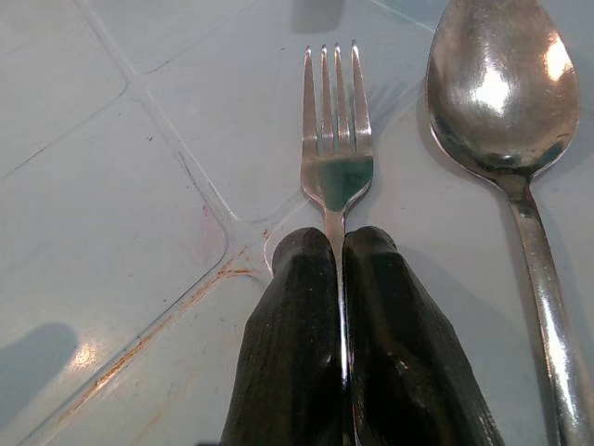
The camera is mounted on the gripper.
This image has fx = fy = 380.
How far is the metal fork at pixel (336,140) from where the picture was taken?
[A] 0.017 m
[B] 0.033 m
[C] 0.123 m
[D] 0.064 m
C
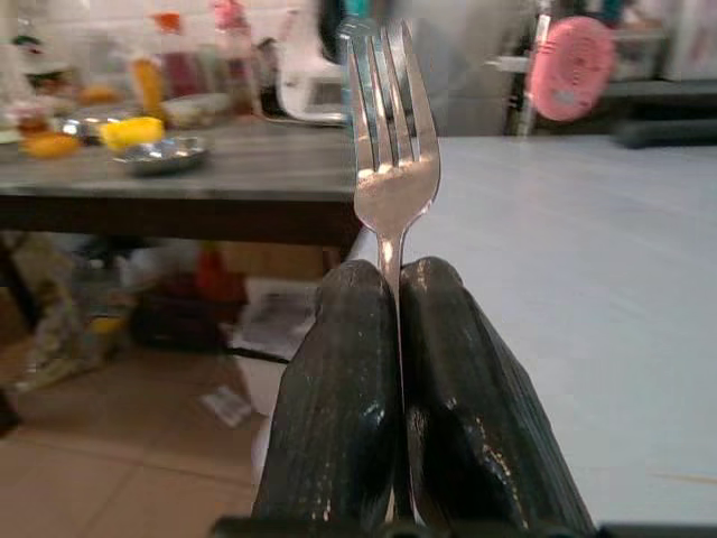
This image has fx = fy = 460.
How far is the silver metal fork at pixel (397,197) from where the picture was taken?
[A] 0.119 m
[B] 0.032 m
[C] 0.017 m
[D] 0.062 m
A
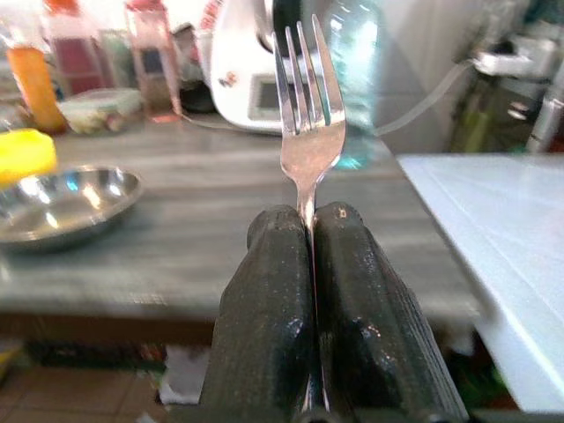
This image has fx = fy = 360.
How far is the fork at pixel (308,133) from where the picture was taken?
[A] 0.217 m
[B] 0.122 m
B
